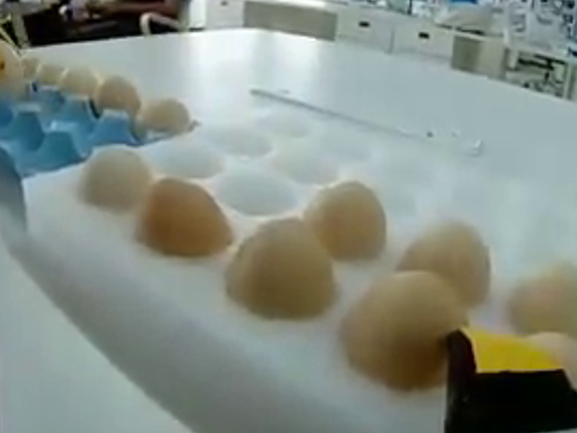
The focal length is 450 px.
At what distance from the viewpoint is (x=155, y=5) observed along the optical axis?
209.6 cm

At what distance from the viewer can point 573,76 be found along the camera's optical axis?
2242 millimetres

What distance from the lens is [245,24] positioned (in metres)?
3.230

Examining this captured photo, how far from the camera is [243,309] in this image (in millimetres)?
164

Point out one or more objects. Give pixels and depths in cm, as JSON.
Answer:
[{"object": "white tray", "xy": [189, 348], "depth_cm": 15.7}]

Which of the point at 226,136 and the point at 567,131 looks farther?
the point at 567,131

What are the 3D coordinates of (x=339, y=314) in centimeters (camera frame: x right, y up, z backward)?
(1.9, -3.6, -16.6)

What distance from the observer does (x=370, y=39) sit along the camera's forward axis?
2.724 meters

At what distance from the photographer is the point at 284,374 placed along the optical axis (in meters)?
0.142

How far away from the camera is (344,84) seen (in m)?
0.673

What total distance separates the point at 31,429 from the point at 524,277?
0.198m

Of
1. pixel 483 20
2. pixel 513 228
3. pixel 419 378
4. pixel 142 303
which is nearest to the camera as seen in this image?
pixel 419 378

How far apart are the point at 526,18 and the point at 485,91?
2717 mm

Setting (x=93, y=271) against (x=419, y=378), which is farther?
(x=93, y=271)

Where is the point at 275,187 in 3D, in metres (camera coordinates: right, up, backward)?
(-0.007, 0.017, -0.261)

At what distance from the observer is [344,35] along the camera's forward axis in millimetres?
2812

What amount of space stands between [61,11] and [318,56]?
1.881 m

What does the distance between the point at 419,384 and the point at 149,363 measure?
10.1 cm
